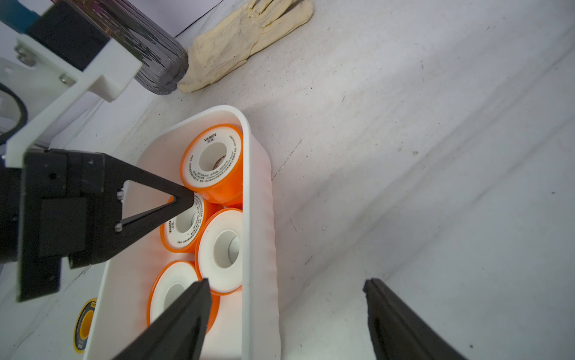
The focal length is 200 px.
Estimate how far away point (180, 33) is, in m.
0.457
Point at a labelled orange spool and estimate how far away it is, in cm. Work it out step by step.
Location: (212, 159)
Opposite edges: (210, 202), (212, 126)
Size in the image = √((212 − 210)² + (202 − 126)²) = 76 px
Actual size ≈ 7.4 cm
Depth = focal length × actual size / size in the image = 200 × 7.4 / 76 = 19.5 cm
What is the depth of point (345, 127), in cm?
20.6
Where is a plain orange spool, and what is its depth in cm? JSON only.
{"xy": [210, 208], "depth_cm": 21.6}
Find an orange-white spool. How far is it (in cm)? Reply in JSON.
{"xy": [218, 253], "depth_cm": 19.7}
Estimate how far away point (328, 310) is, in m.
0.160
